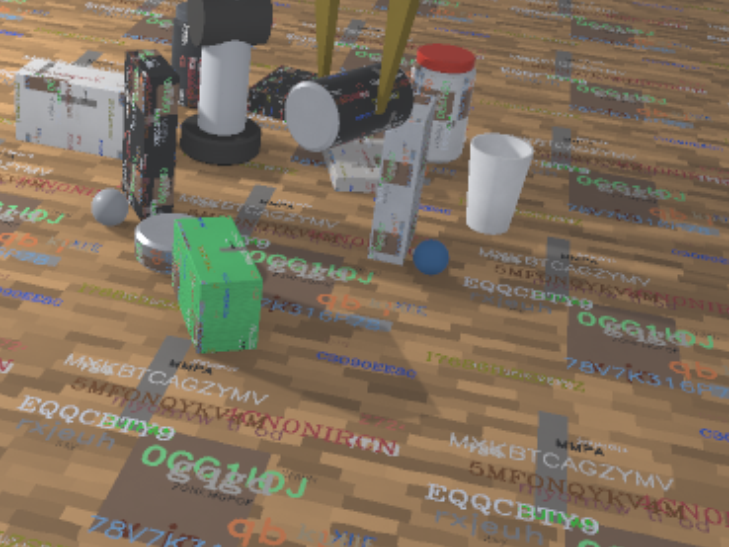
<question>Along the viewing direction, how far away is the box near (402, 182)? Measure in cm.</question>
<answer>127 cm</answer>
<question>In the actual world, the box near (402, 182) is how far from the spot at pixel (374, 237)? Measure in cm.</question>
<answer>8 cm</answer>
<question>Say the depth of the cup near (494, 180). Measure in cm.</question>
<answer>137 cm</answer>
<question>Would the spot at pixel (40, 62) be more than 68 cm from the camera in this shot? (yes/no)</question>
<answer>Yes</answer>
<question>How far does the spot at pixel (488, 101) lie from the point of view of this shot? Measure in cm.</question>
<answer>180 cm</answer>
<question>Please verify whether the lens is less than 400 cm from the spot at pixel (218, 156). (yes/no)</question>
<answer>Yes</answer>
